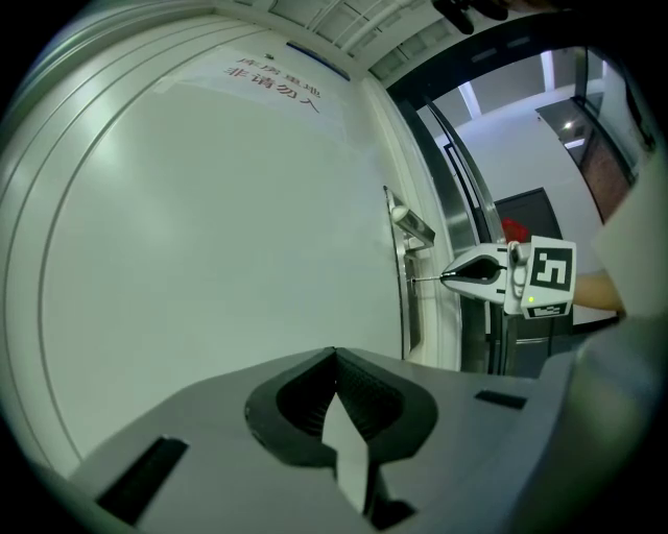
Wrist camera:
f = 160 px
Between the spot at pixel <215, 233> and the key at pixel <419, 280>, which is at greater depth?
the key at pixel <419, 280>

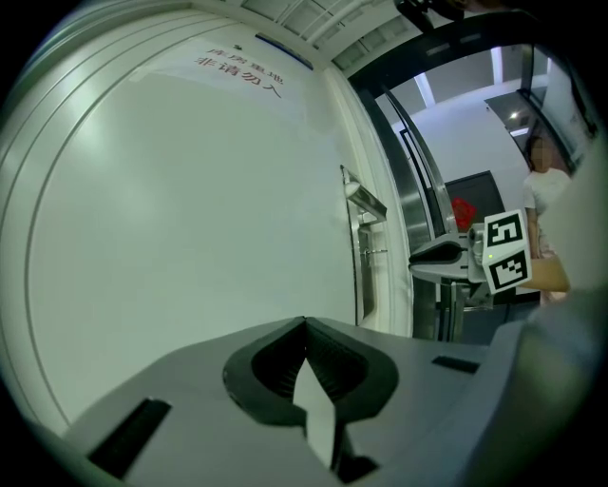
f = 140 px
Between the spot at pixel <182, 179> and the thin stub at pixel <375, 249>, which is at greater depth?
the thin stub at pixel <375, 249>

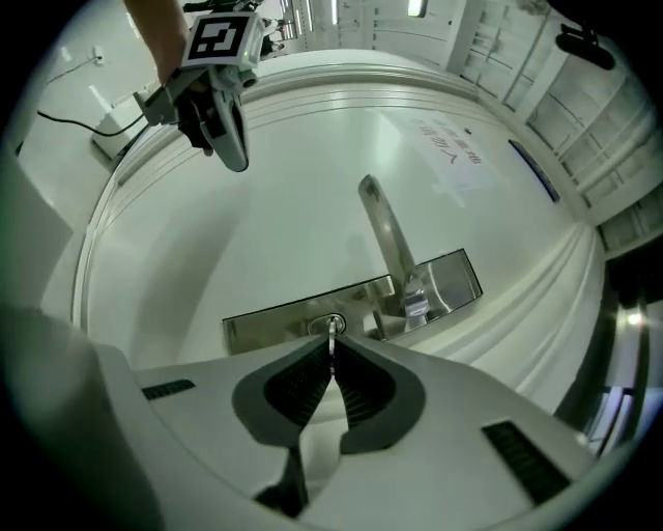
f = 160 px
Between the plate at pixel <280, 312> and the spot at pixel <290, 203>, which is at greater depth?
the spot at pixel <290, 203>

